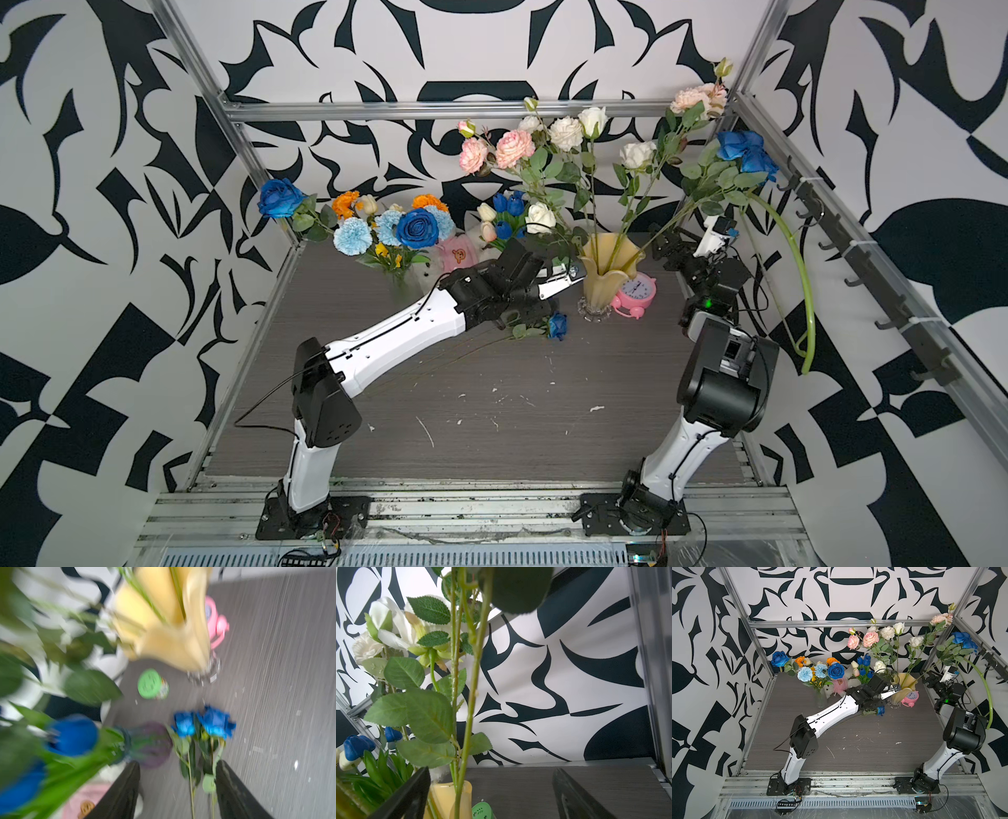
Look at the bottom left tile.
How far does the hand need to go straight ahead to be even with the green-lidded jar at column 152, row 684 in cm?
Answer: The green-lidded jar at column 152, row 684 is 26.8 cm ahead.
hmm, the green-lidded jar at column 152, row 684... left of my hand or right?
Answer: That's left.
